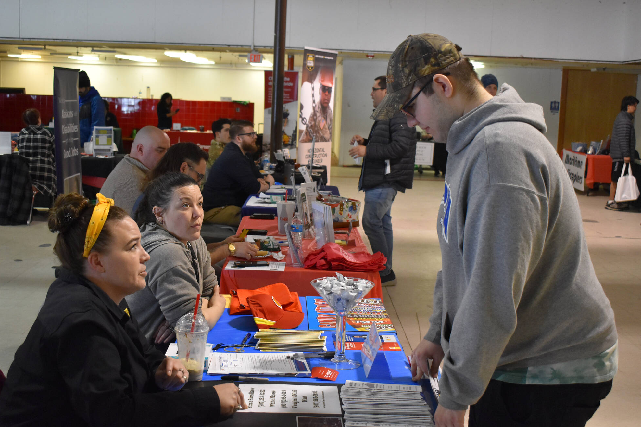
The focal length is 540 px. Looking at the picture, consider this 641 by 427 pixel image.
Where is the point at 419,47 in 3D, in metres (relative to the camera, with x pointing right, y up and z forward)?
(0.23, 0.38, 1.23)

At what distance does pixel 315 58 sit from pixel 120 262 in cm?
716

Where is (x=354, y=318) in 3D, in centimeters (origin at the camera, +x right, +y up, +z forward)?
(13, -41, 211)

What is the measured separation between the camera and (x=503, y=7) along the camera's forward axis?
10.3 m

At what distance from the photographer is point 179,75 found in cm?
1629

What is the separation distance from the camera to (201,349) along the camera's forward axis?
5.24 ft

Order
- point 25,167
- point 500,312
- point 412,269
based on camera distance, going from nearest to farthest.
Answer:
point 500,312, point 412,269, point 25,167

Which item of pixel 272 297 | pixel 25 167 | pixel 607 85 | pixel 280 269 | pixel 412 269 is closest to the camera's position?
pixel 272 297

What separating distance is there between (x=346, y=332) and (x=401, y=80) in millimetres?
1021

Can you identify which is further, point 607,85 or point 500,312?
point 607,85

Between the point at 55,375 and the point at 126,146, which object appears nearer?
the point at 55,375

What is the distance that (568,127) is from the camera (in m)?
13.0

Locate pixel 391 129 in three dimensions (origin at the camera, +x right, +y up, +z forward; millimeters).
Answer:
(586, 697, 4497)

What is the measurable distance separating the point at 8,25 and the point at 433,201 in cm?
857

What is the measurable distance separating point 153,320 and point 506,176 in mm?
1527

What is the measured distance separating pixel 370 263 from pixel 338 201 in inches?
40.5

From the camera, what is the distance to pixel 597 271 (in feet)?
17.8

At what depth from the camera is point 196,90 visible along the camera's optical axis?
649 inches

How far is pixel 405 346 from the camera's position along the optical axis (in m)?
3.43

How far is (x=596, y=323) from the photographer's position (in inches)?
46.4

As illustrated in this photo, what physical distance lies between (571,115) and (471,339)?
1346 cm

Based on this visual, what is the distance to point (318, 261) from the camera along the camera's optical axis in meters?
2.73

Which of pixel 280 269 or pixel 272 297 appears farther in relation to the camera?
pixel 280 269
